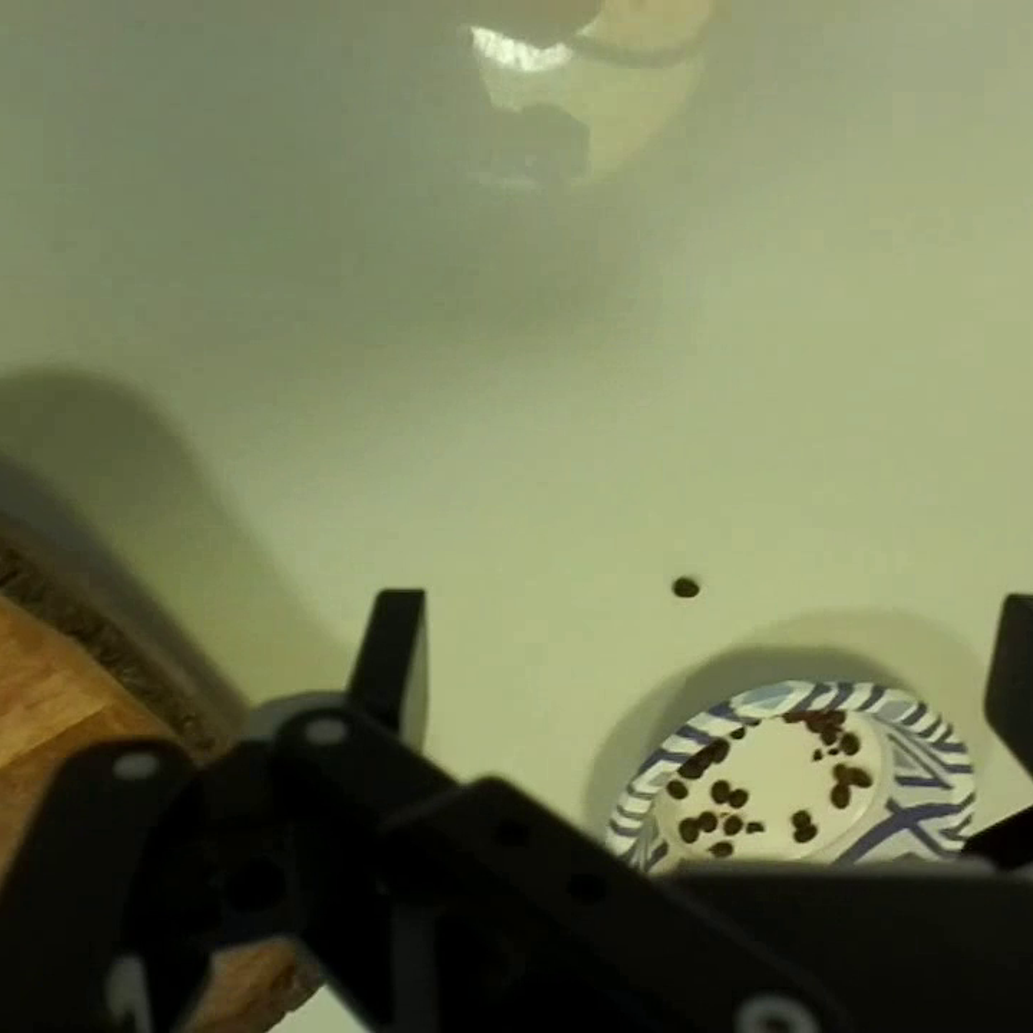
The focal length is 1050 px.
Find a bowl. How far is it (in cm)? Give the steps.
Pixel: (926, 817)
Edges: (632, 780), (973, 765)
Apparent span = sqrt((973 - 632)^2 + (780 - 765)^2) = 341 px
Actual span: about 13.7 cm
Distance from the camera = focal length * actual span / apparent span = 1050 * 13.7 / 341 = 42.2 cm
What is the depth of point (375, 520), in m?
0.373
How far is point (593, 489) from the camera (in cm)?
37.7
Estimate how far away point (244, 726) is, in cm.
40.9
